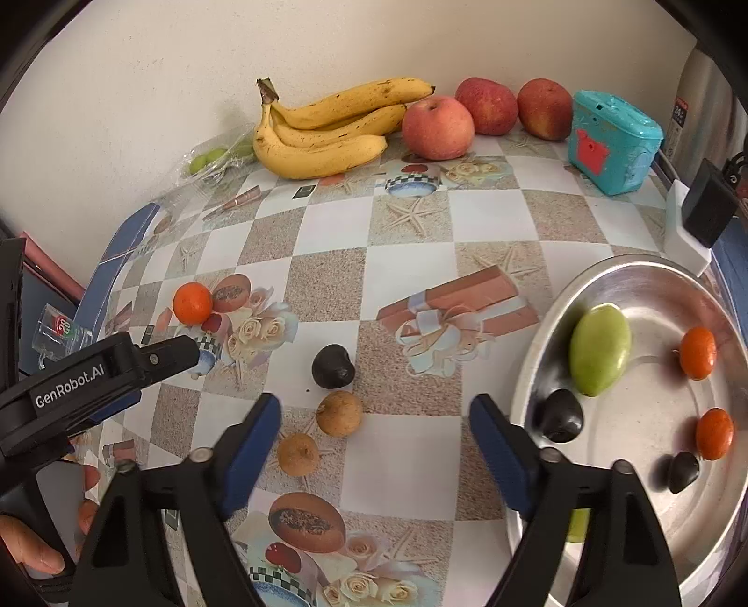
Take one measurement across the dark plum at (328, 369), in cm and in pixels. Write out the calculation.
Physical size ≈ 2.5 cm
Edges: (312, 377), (350, 359)
Size in pixels = √((350 − 312)² + (377 − 359)²) = 42 px
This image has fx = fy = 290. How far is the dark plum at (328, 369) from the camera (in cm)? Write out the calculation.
Depth = focal length × physical size / size in pixels = 290 × 2.5 / 42 = 17.3 cm
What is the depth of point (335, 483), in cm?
14.8
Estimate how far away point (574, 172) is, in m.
0.203
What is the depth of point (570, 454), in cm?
11.9
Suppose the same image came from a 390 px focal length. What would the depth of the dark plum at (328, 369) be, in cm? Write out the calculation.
Depth = focal length × physical size / size in pixels = 390 × 2.5 / 42 = 23.2 cm
